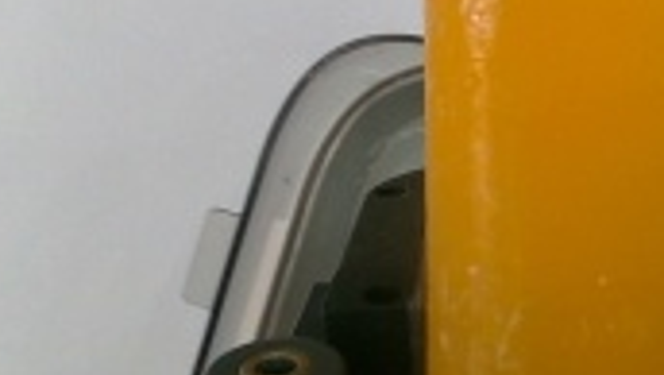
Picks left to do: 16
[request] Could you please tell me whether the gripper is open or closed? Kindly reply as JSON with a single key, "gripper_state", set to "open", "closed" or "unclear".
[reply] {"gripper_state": "unclear"}
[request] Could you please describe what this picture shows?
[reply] A large orange surface fills the right side, partly hiding a clear, curved-edged item with dark parts inside it, against a plain pale grey background.
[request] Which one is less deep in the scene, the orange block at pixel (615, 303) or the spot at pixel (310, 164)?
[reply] orange block
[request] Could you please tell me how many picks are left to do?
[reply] 16 picks
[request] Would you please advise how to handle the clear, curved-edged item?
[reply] Gently, avoiding the small side tab.
